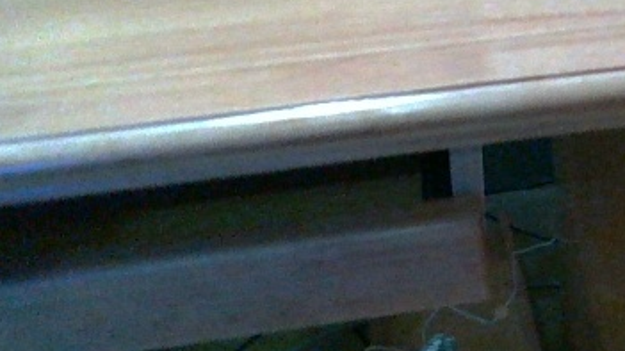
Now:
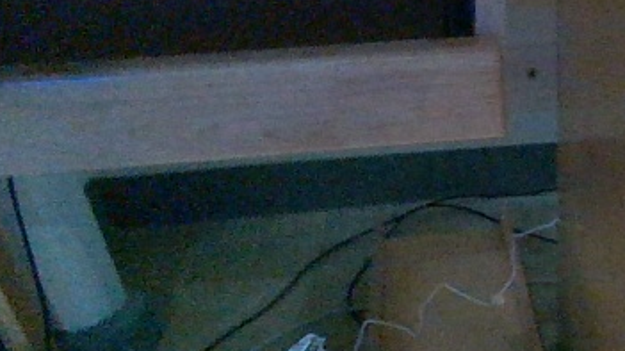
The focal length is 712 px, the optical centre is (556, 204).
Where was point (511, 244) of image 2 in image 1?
[512, 254]
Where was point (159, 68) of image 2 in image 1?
[105, 271]
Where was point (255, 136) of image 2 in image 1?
[219, 324]
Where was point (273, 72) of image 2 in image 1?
[232, 265]
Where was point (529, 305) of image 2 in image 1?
[532, 320]
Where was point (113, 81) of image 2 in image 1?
[55, 289]
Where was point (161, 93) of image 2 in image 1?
[110, 295]
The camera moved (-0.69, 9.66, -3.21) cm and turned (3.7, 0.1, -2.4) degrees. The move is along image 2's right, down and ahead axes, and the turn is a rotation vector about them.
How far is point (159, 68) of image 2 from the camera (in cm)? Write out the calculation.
Same point in image 1: (105, 271)
Lens distortion: small
Corrected for the turn = (105, 271) rotated by (-3.7, -0.1, 2.4) degrees = (97, 299)
Shift in y = 299 − 68 = 231 px
Pixels from centre = 299 − 204 = 95 px
Depth = (focal length × move down − pixels from centre × move ahead) ÷ shift = (712 × 9.66 − 95 × (-3.21)) ÷ 231 = (6877.92 − (-304.95)) ÷ 231 = 7182.87 ÷ 231 = 31.1 cm
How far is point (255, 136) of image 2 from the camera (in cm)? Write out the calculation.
Same point in image 1: (219, 324)
Lens distortion: small
Corrected for the turn = (219, 324) rotated by (-3.7, -0.1, 2.4) degrees = (207, 357)
Shift in y = 357 − 136 = 221 px
Pixels from centre = 357 − 204 = 153 px
Depth = (focal length × move down − pixels from centre × move ahead) ÷ shift = (712 × 9.66 − 153 × (-3.21)) ÷ 221 = (6877.92 − (-491.13)) ÷ 221 = 7369.05 ÷ 221 = 33.3 cm
